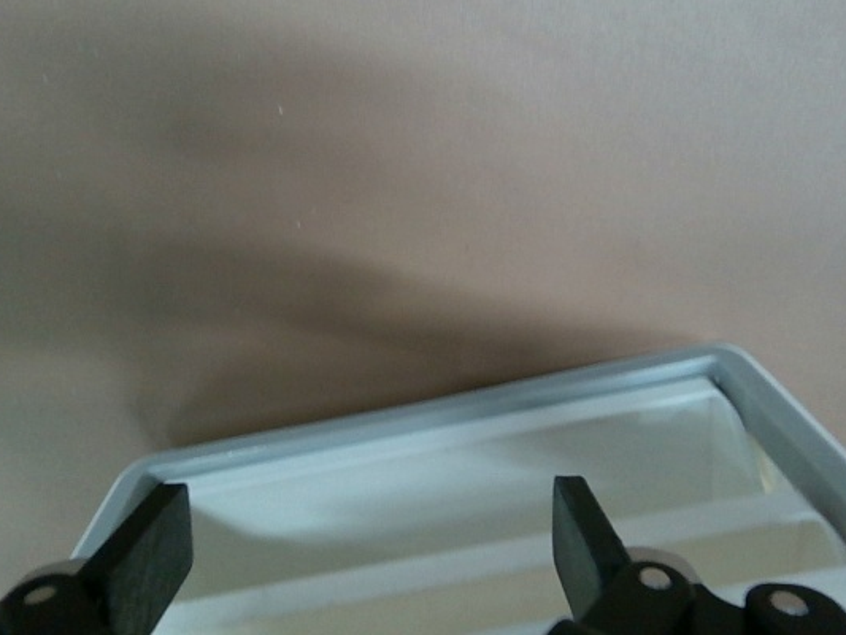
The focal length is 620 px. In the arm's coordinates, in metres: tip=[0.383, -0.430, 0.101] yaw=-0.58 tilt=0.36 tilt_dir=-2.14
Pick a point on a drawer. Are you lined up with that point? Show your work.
Drawer: at (473, 469)
Going straight down, the gripper lands at: (386, 302)
Error right in the image ≈ 0.035 m
Error up in the image ≈ -0.059 m
Image right, in the arm's axes = (cos(yaw), sin(yaw)) = (cos(-0.58), sin(-0.58)) = (0.836, -0.548)
Image up, in the arm's axes = (-sin(yaw), cos(yaw)) = (0.548, 0.836)
Move = error right × image right + error up × image up = 0.035 × (0.836, -0.548) + (-0.059) × (0.548, 0.836) = (-0.003, -0.069) m
New position = tip + move = (0.383, -0.430) + (-0.003, -0.069) = (0.380, -0.499) m
Length of the move = √((-0.003)² + (-0.069)²) = 0.069 m
Lined up (within 0.02 m)? 0.069 ≥ 0.02, so no
